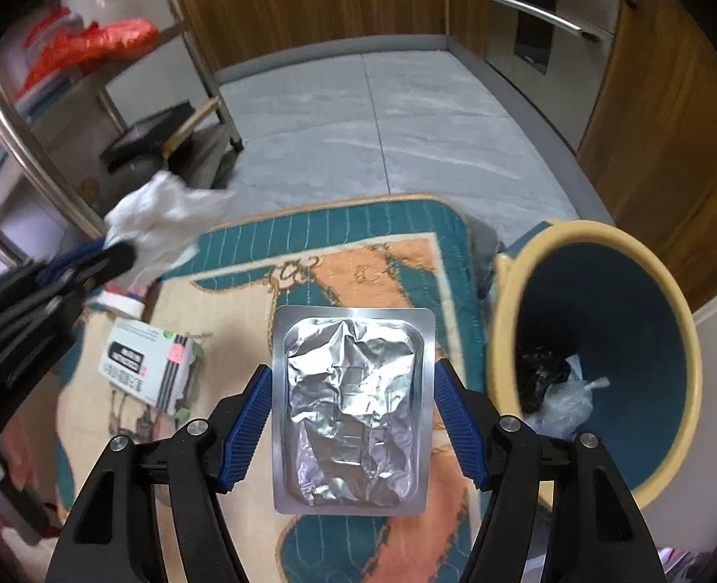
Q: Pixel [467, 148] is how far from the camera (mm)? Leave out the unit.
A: 658
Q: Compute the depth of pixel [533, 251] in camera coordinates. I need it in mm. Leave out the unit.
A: 200
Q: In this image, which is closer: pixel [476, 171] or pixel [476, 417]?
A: pixel [476, 417]
